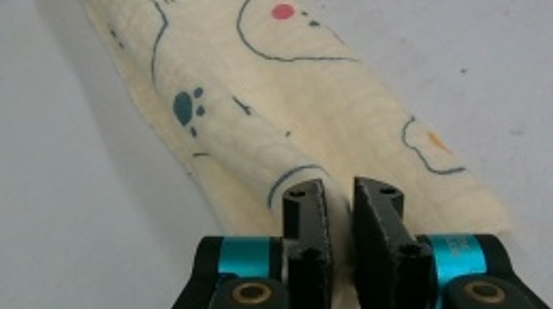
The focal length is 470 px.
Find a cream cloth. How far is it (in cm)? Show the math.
Position in the image: (261, 99)
Edge pixels: (190, 172), (337, 38)
Size in the image = sqrt((337 - 190)^2 + (172 - 38)^2) = 199 px
Actual size ≈ 7.2 cm
Distance = focal length * actual size / size in the image = 470 * 7.2 / 199 = 17.0 cm
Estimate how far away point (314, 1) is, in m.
0.198
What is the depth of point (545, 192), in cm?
13.5
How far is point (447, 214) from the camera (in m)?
0.120
